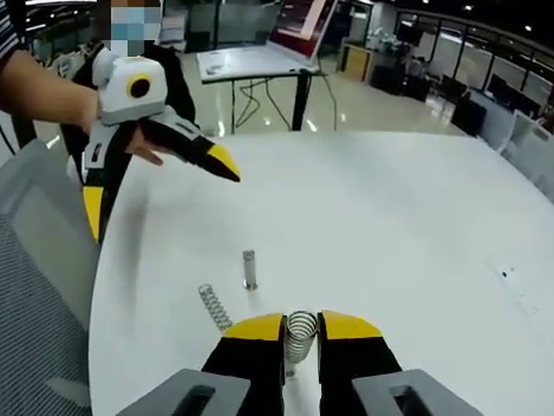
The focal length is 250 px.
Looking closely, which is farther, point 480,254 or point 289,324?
point 480,254

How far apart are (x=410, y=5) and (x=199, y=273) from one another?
6271mm

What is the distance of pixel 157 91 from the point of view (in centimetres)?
21.9

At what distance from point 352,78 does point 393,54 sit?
3.424 feet

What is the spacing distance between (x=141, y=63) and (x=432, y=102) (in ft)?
17.683

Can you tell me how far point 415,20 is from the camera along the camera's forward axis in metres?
3.643

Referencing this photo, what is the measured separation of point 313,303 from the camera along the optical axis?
257 millimetres

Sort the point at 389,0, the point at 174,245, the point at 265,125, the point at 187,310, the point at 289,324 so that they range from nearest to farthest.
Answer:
the point at 289,324, the point at 187,310, the point at 174,245, the point at 265,125, the point at 389,0

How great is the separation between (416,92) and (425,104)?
322mm

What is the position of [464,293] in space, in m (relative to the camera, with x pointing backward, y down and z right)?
(-0.260, 0.121, 0.257)

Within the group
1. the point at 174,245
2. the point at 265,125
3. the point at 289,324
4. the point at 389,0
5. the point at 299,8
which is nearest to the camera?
the point at 289,324

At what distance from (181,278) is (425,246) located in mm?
341

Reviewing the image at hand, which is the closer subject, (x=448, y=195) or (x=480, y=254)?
(x=480, y=254)

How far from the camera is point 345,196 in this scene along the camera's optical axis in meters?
0.402

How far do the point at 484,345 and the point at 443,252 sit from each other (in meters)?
0.163

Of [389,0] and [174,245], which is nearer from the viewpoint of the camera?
[174,245]

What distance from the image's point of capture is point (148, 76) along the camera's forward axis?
0.195 m

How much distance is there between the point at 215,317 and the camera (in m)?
0.233

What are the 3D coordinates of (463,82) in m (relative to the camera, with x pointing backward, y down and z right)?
(-3.413, -2.477, 3.606)

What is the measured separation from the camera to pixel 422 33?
12.049 ft

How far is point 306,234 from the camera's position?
1.094 feet

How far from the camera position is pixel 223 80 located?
45.9 centimetres

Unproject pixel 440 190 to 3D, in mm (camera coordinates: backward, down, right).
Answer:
(-442, -35, 339)
